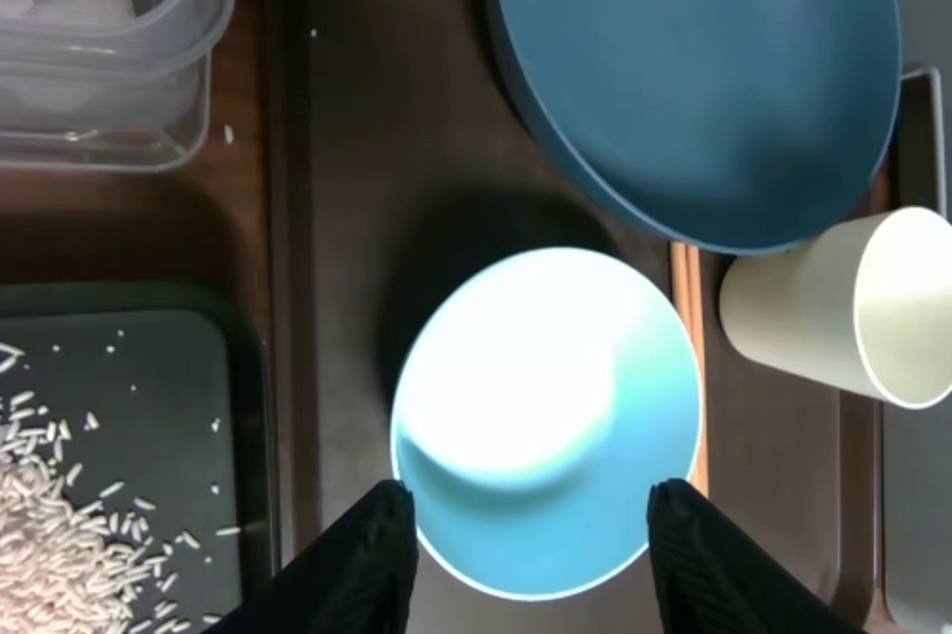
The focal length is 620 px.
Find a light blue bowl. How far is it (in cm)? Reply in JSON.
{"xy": [547, 404], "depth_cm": 25.7}
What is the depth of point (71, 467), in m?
0.188
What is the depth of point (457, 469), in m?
0.239
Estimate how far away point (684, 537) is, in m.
0.075
